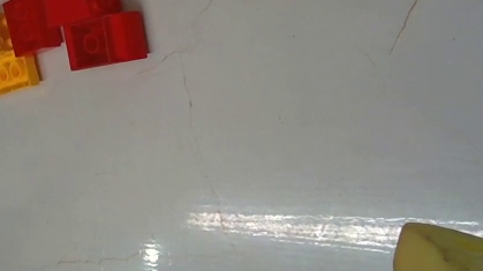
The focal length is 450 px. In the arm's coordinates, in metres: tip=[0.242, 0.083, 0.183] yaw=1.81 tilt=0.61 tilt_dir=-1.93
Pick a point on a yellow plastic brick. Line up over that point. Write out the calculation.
Yellow plastic brick: at (5, 74)
Spot straight below the gripper: (351, 107)
Error right in the picture ≈ -0.267 m
Error up in the picture ≈ 0.000 m
Picture right, in the arm's axes = (cos(yaw), sin(yaw)) = (cos(1.81), sin(1.81)) = (-0.237, 0.972)
Picture up, in the arm's axes = (-sin(yaw), cos(yaw)) = (-0.972, -0.237)
Move = error right × picture right + error up × picture up = -0.267 × (-0.237, 0.972) + 0.000 × (-0.972, -0.237) = (0.063, -0.260) m
New position = tip + move = (0.242, 0.083) + (0.063, -0.260) = (0.305, -0.177) m
Length of the move = √(0.063² + (-0.260)²) = 0.268 m
Lined up before the move (within 0.02 m)? 0.268 ≥ 0.02, so no
